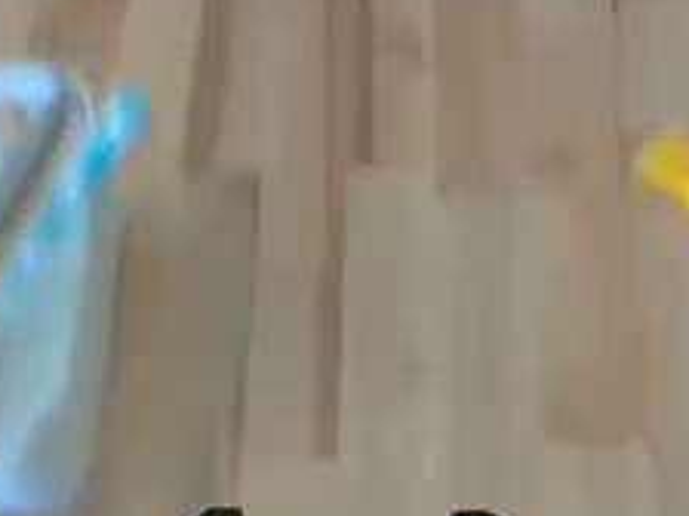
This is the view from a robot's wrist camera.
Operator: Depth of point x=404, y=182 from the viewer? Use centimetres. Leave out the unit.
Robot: 50.3
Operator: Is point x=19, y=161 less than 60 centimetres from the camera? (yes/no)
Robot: Yes
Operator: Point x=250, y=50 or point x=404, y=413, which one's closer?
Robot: point x=404, y=413
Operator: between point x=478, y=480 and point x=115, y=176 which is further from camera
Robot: point x=115, y=176
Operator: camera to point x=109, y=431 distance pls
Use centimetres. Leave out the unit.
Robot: 44.3
